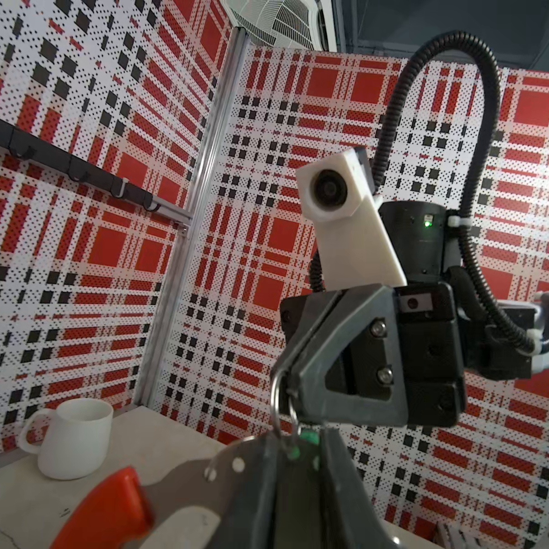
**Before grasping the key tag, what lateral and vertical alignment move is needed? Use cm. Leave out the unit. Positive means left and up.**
[-0.4, +1.1]

